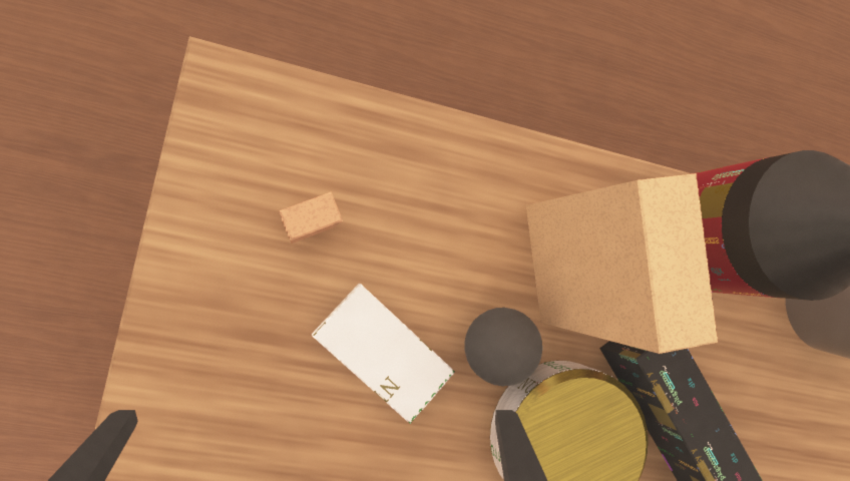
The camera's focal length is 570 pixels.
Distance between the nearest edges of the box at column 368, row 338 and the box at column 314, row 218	34 millimetres
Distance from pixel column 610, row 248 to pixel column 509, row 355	78 millimetres
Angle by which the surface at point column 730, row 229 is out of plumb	0°
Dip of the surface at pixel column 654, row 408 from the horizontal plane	90°
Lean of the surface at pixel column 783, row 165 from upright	32°
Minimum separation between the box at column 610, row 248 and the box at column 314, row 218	115 millimetres
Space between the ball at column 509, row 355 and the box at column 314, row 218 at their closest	92 millimetres
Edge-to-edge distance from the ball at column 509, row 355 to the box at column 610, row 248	12 millimetres
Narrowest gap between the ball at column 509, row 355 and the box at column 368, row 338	10 millimetres
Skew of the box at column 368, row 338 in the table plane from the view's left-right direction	43°
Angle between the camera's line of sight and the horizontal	77°
